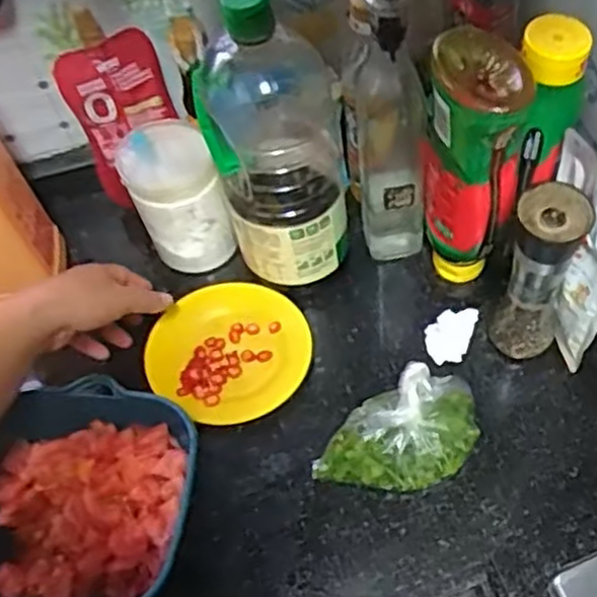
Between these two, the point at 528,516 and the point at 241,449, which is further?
the point at 241,449

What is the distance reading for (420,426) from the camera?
1.926 feet

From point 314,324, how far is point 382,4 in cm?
30.5

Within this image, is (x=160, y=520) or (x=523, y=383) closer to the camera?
(x=160, y=520)

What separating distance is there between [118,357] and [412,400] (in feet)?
0.932

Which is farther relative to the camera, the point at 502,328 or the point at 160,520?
the point at 502,328

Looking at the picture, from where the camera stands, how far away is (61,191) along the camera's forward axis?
81.4cm

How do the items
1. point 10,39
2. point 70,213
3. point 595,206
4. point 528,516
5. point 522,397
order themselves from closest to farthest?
point 595,206
point 528,516
point 522,397
point 10,39
point 70,213

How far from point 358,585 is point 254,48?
0.419 m

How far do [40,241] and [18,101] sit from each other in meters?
0.140

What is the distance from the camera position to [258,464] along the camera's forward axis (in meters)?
0.633

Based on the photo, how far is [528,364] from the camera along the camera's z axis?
2.175ft

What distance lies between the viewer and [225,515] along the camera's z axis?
60.8 cm

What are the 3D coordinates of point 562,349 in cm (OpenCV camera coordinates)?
(25.1, 4.8, 64.9)

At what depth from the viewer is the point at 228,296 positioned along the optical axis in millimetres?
726

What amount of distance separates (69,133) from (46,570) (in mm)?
427

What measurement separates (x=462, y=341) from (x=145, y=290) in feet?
0.947

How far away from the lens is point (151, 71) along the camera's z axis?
0.721 metres

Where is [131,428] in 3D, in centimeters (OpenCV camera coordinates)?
(-13.1, 10.8, 60.8)

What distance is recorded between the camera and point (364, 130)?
686 millimetres

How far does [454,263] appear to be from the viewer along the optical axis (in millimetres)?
693

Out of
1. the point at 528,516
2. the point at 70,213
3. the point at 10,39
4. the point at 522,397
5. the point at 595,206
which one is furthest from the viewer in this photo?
the point at 70,213

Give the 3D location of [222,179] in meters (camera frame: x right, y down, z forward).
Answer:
(-0.062, -0.101, 0.674)
